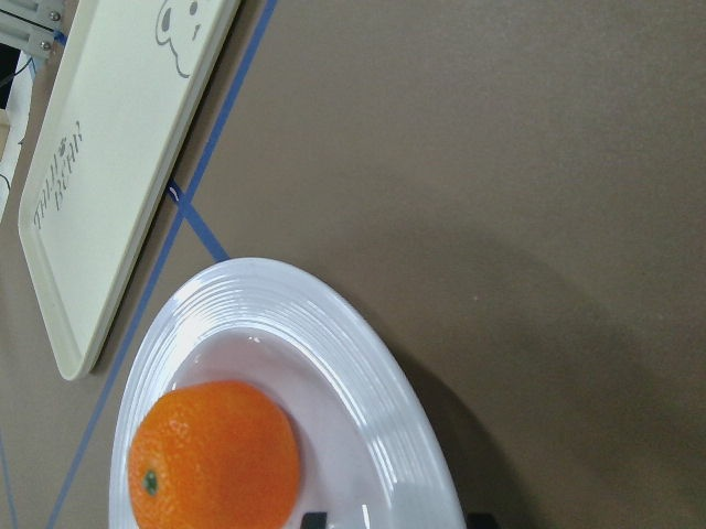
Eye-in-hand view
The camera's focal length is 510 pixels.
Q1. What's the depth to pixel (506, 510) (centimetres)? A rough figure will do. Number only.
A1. 16

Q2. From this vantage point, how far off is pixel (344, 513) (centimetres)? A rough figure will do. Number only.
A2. 18

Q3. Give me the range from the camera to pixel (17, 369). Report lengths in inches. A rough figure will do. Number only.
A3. 21

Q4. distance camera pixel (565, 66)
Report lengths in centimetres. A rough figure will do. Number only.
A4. 16

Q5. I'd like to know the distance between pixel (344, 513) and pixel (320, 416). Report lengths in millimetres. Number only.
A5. 34

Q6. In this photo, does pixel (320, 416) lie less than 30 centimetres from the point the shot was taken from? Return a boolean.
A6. True

